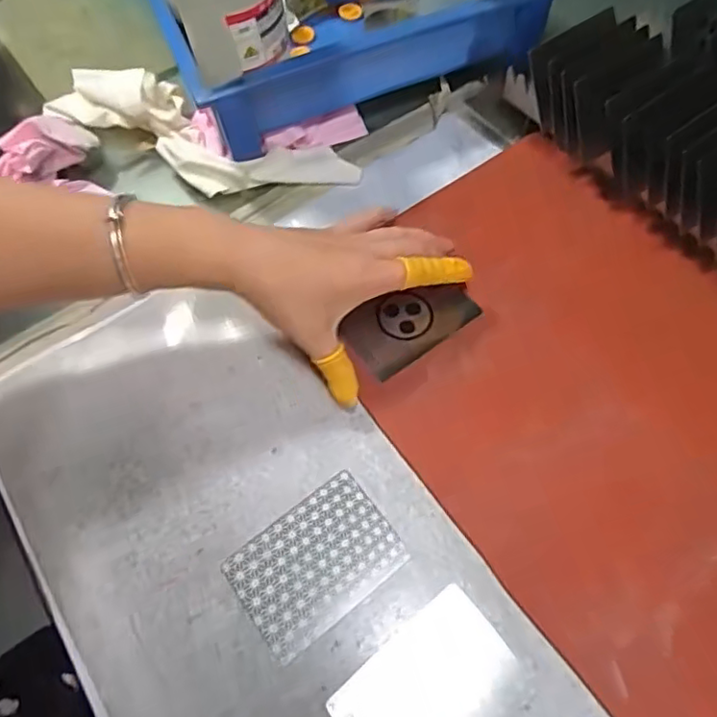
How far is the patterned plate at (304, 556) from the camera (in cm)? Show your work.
Edges: (247, 617), (381, 511)
Actual span ≈ 9.4 cm
Span in pixels = sqrt((381 - 247)^2 + (617 - 511)^2) = 171 px
Focal length ≈ 600 px
Distance from the camera = focal length * actual span / span in pixels = 600 * 9.4 / 171 = 33.0 cm
